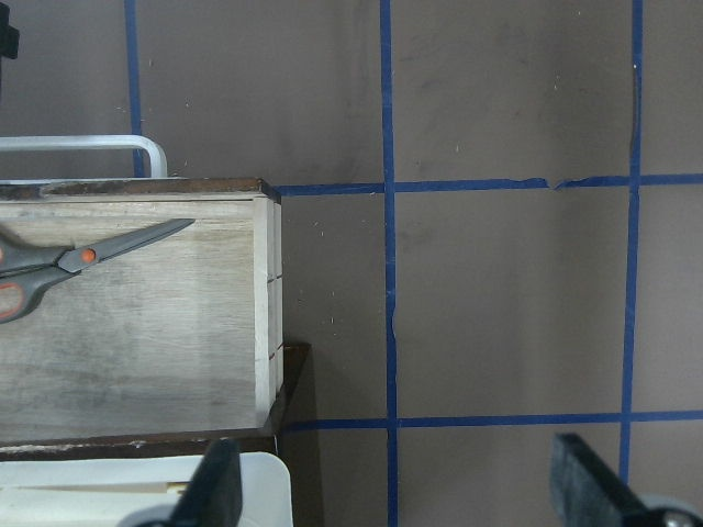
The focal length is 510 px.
how far to the handle at pixel (x=23, y=290) from the fingertips
Measure in cm.
about 33.8cm
tool tip to the scissors, in tool frame
Measure in cm.
25.6cm to the left, 3.1cm up and 22.1cm forward
